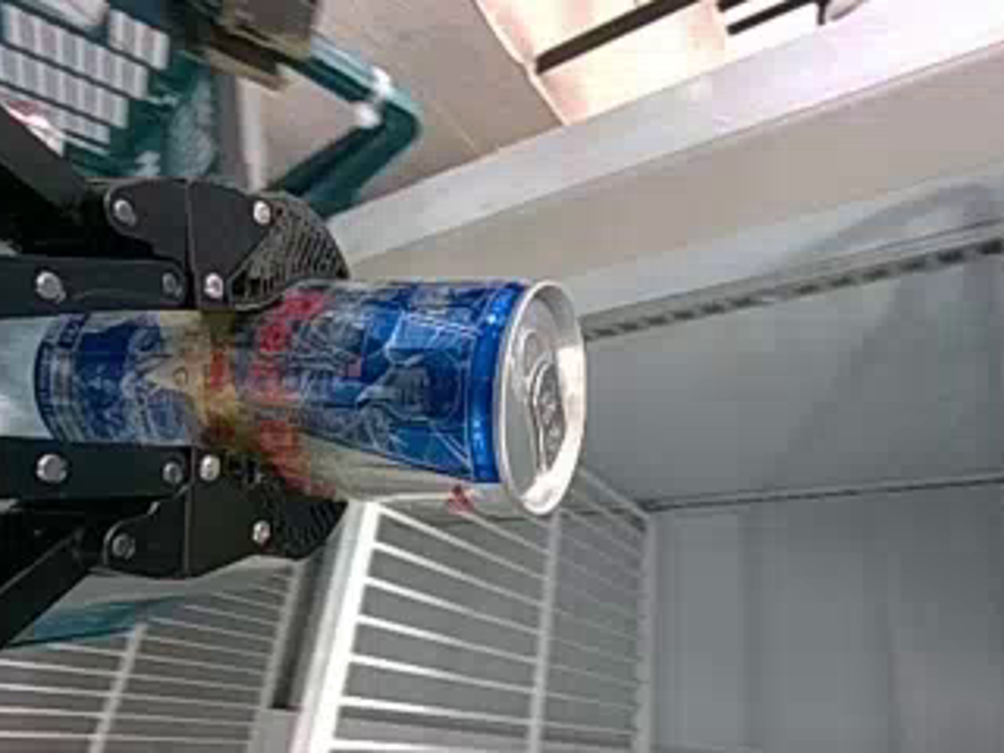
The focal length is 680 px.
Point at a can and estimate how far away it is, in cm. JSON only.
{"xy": [393, 387], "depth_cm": 13.0}
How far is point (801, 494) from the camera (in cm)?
53.2
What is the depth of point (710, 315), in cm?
32.6
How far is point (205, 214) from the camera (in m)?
0.13
